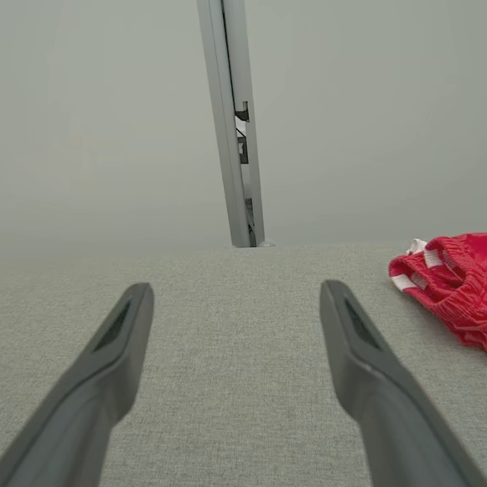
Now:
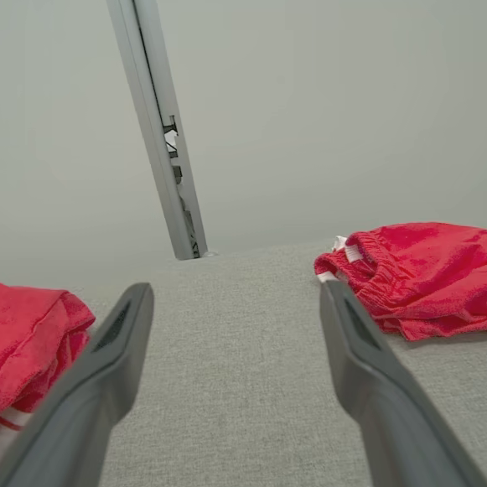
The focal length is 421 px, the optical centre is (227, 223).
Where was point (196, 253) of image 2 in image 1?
[252, 242]
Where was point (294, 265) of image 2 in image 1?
[364, 264]
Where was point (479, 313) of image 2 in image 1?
out of view
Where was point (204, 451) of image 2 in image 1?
[273, 440]
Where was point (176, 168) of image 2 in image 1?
[242, 154]
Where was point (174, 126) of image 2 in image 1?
[246, 112]
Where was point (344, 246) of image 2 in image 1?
[423, 250]
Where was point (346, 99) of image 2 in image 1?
[428, 97]
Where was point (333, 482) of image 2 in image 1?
out of view
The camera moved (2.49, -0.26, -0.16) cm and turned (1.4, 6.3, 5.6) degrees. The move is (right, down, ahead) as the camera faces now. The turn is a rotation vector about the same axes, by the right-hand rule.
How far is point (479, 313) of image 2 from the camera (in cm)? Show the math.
Same point in image 1: out of view, so can't triangulate
Estimated depth: about 28.8 cm
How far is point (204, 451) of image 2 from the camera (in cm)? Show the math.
Same point in image 1: (273, 440)
Lens distortion: small
Corrected for the turn = (273, 440) rotated by (-1.4, -6.3, -5.6) degrees = (248, 448)
Disparity in x = 248 - 204 = 44 px
Pixels from centre = 248 - 227 = 21 px
Depth = (focal length * move right - pixels from centre * move ahead) / disparity = (421 * 2.49 - 21 * (-0.16)) / 44 = (1048.29 - (-3.36)) / 44 = 1051.65 / 44 = 23.9 cm
